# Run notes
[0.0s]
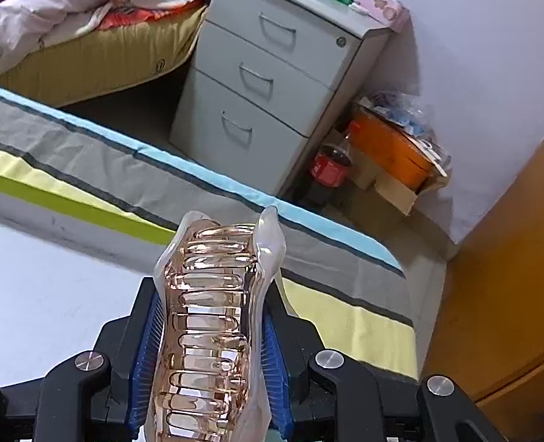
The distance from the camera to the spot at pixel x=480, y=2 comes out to 894mm.
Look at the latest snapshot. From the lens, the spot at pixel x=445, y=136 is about 1154mm away.
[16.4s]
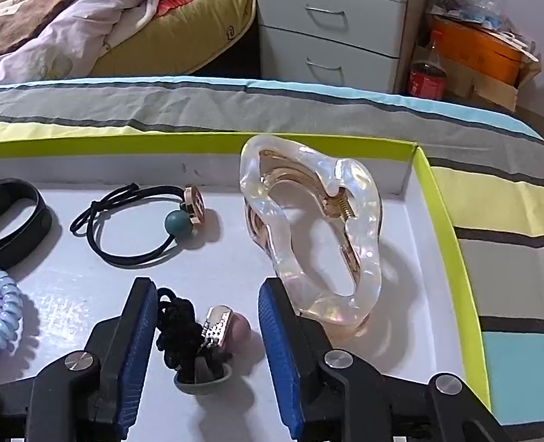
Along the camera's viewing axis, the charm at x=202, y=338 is 127mm out.
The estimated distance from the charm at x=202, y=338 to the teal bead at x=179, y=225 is 58mm.
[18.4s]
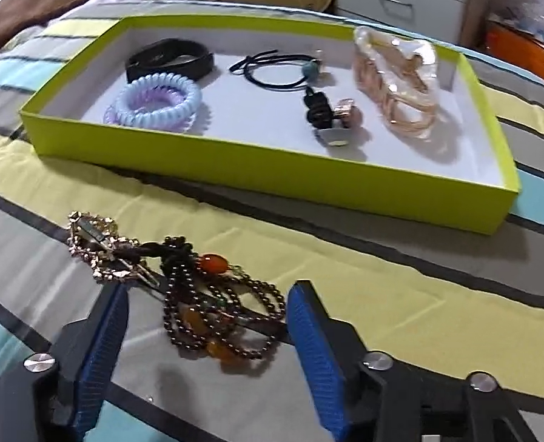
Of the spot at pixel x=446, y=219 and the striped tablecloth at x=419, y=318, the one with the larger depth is the spot at pixel x=446, y=219.
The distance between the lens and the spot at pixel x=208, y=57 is 246mm.
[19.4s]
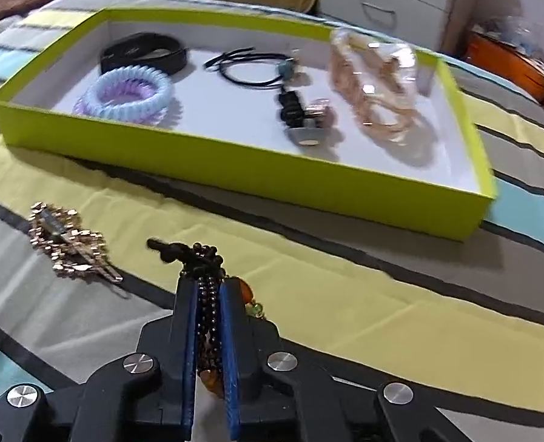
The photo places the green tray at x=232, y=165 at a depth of 165mm.
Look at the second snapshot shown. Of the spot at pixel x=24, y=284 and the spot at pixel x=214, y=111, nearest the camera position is the spot at pixel x=24, y=284.
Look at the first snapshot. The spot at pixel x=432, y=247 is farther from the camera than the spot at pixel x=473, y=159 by 197mm.
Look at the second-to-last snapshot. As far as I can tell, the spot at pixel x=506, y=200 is 155mm from the camera.
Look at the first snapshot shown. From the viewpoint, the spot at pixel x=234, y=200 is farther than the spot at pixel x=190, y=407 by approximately 190mm.
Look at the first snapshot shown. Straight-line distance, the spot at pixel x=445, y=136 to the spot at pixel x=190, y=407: 1272mm.
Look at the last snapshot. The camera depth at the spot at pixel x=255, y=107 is 225mm.
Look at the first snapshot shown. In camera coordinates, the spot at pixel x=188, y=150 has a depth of 1083mm.
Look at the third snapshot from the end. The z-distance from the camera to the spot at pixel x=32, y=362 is 126mm.
